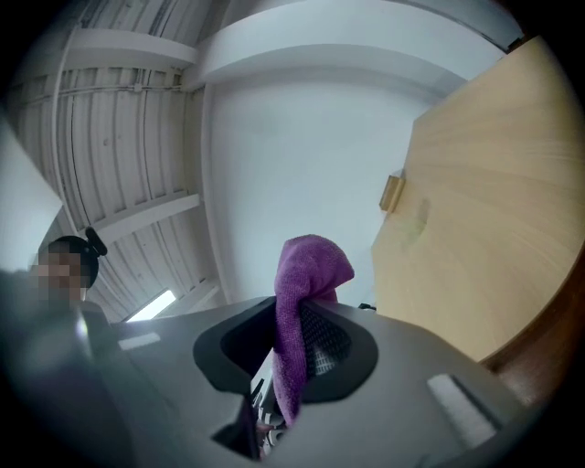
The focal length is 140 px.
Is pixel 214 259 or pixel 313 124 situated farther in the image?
pixel 214 259

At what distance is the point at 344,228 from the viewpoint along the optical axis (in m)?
1.01

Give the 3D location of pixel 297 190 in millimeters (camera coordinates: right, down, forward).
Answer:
(47, -302, 1041)

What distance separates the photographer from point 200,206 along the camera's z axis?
1.45 metres

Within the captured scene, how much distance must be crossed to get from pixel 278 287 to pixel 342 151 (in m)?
0.95

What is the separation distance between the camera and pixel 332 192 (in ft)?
3.09

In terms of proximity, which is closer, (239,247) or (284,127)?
(284,127)

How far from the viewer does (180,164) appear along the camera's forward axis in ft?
4.09

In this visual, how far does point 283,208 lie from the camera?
3.797 ft

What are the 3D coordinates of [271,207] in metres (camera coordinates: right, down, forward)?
(-0.179, -0.202, 1.203)

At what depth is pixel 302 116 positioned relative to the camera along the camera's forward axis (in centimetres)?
79.3

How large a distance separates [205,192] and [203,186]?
0.247 ft

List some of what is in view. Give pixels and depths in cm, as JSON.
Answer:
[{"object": "cloth", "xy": [305, 274], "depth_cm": 9.7}]

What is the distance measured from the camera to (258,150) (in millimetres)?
1024

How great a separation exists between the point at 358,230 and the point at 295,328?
1015 mm

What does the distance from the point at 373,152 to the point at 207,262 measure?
2.45 metres

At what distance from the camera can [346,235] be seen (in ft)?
3.36

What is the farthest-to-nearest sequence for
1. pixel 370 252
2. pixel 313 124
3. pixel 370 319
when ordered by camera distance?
pixel 370 252, pixel 313 124, pixel 370 319
